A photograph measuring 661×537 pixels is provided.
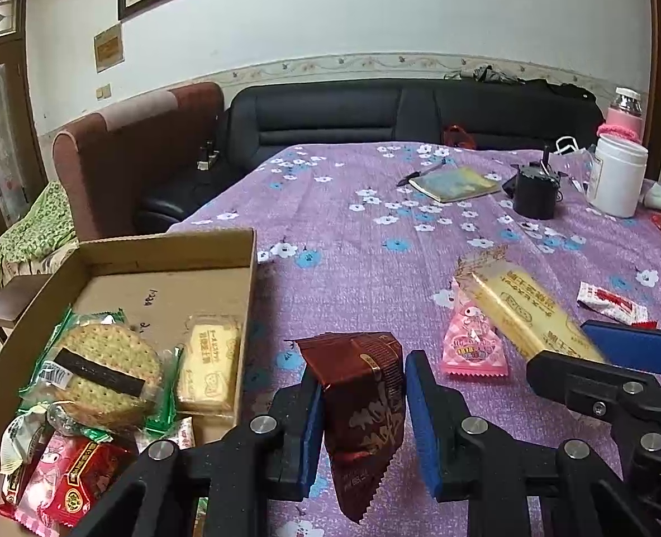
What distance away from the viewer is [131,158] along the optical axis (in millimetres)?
1130

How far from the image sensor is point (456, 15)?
1.205 m

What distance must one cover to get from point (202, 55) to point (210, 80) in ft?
0.548

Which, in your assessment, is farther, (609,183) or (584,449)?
(609,183)

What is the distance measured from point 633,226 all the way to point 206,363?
0.525m

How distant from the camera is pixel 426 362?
108 mm

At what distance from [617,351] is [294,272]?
25.3cm

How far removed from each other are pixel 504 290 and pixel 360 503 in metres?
0.107

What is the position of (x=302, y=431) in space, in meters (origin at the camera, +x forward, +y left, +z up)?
(0.079, 0.008, -0.040)

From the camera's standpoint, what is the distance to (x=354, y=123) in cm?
137.1

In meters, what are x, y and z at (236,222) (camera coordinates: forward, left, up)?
(0.392, 0.111, 0.053)

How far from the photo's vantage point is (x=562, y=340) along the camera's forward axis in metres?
0.117

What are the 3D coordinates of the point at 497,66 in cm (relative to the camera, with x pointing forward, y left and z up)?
(128.1, -76.6, 96.7)

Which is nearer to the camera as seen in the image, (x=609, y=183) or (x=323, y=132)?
(x=609, y=183)

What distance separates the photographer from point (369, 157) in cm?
58.9

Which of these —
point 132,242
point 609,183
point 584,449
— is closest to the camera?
point 584,449

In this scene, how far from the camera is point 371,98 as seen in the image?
4.358 ft

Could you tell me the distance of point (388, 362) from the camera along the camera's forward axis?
110 millimetres

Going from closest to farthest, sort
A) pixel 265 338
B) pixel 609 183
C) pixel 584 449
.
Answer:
pixel 584 449, pixel 265 338, pixel 609 183

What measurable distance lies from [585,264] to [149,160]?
1.458 meters

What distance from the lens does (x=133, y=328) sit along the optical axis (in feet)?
0.791

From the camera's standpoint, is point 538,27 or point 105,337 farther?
point 538,27

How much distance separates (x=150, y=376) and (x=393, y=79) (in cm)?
154.4
